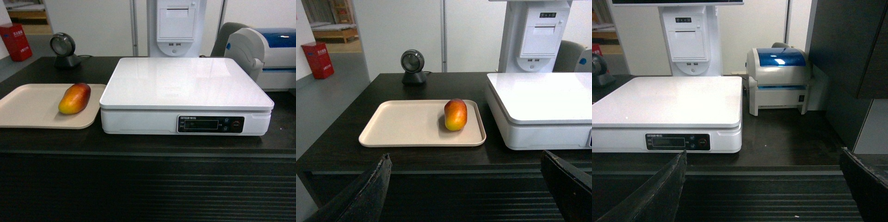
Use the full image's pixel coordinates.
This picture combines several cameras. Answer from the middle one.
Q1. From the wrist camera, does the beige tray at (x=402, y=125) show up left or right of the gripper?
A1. left

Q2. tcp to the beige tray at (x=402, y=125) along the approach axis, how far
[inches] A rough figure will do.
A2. roughly 13 in

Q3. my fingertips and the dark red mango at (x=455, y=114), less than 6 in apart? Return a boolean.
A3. false

